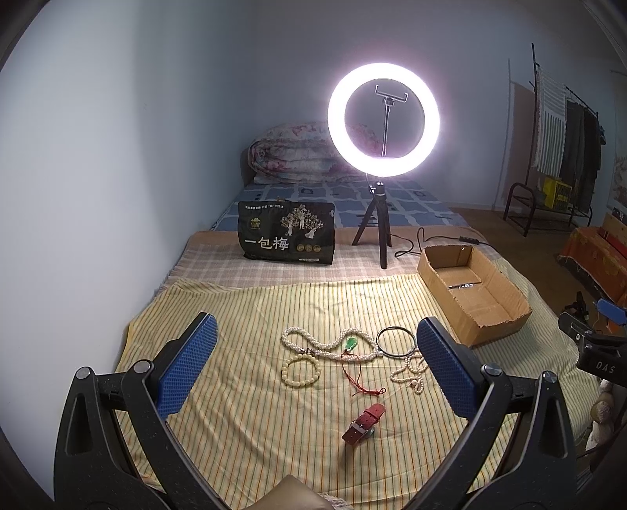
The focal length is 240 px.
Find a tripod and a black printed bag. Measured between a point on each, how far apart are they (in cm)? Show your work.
Tripod: at (379, 199), depth ≈ 55.2 cm
Black printed bag: at (284, 231), depth ≈ 56.6 cm
Gap across the image ≈ 23.9 cm
Depth gap = 56.6 - 55.2 = 1.4 cm
Distance = sqrt(gap across the image^2 + depth gap^2) = sqrt(23.9^2 + 1.4^2) = 23.9 cm
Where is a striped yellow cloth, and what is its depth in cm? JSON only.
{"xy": [249, 431], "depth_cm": 24.2}
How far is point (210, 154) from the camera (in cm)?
79.5
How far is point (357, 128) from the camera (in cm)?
115.5
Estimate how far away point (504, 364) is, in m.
0.289
